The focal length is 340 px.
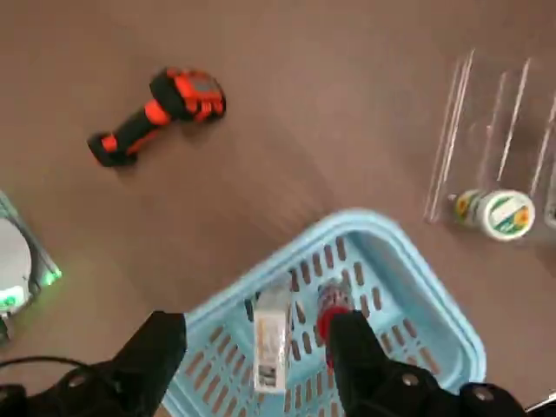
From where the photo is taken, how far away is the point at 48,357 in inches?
23.25

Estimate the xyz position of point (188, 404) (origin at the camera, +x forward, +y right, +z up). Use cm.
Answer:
(38.1, -10.6, -22.0)

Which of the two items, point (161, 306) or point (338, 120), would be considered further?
point (161, 306)

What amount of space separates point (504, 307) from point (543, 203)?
159mm

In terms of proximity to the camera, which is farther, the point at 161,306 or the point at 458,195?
the point at 161,306

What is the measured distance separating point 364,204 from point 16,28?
0.61 m

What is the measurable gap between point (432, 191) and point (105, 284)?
1.787ft

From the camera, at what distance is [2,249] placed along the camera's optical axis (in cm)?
53.4

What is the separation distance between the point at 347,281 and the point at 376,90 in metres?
0.28

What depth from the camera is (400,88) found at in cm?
47.5

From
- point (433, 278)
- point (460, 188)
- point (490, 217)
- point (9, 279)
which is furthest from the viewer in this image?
point (9, 279)

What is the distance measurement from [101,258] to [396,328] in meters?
0.48

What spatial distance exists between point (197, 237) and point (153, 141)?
0.17 meters

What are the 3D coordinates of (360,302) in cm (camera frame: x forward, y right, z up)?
(51.4, 12.1, -13.9)

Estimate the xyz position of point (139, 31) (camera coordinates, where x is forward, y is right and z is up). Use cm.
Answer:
(51.0, -21.6, 27.6)

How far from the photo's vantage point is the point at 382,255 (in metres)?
0.43

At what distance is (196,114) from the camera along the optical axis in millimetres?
451

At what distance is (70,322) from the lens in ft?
1.91

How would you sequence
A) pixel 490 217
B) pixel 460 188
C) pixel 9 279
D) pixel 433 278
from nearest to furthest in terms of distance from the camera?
pixel 433 278, pixel 490 217, pixel 460 188, pixel 9 279

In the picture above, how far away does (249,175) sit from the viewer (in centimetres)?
51.5

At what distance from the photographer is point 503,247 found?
0.48 metres

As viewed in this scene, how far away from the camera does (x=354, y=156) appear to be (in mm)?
493

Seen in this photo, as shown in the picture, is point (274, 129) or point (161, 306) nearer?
point (274, 129)
